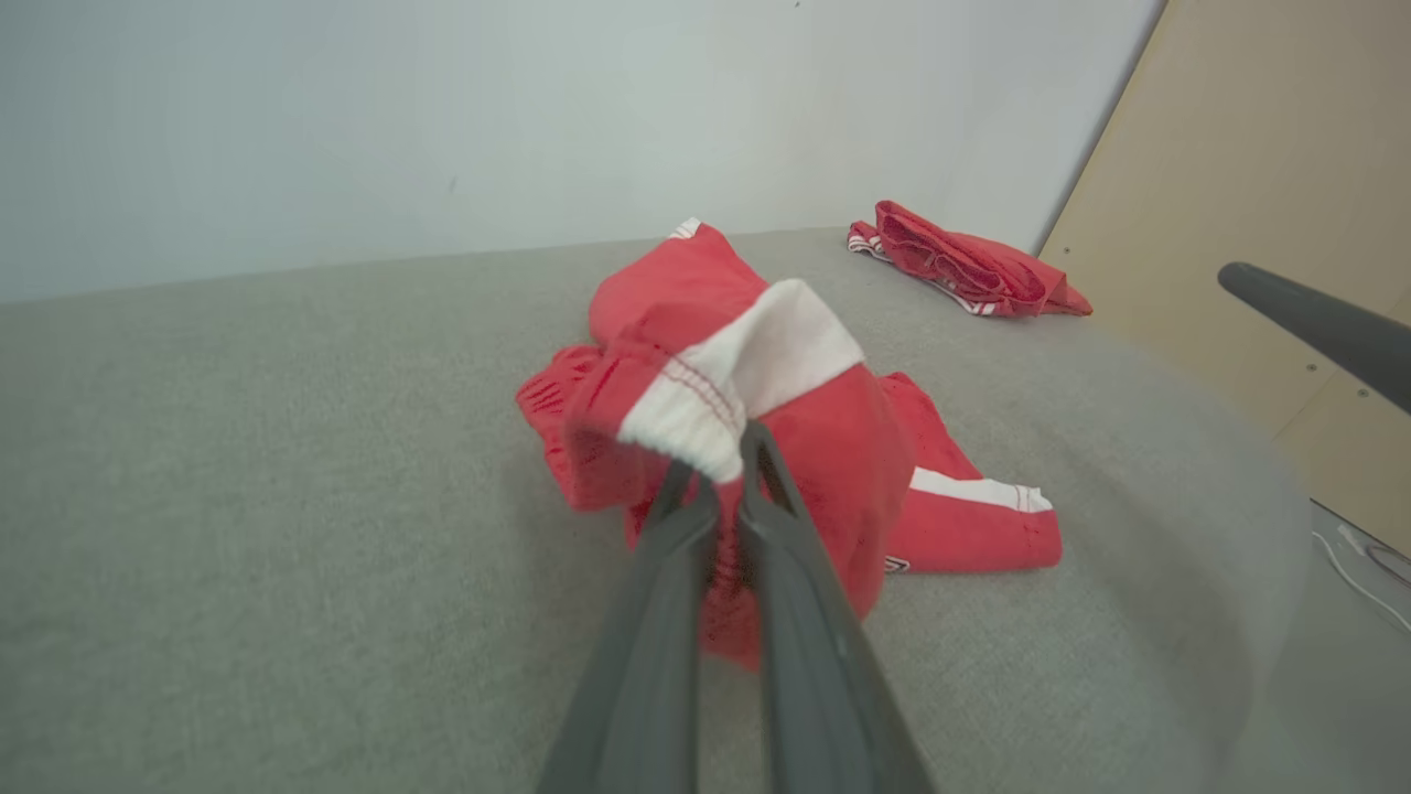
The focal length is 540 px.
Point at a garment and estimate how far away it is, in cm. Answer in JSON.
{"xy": [982, 271], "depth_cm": 42.0}
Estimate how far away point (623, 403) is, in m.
0.089
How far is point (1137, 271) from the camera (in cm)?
105.1
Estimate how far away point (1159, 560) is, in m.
0.249
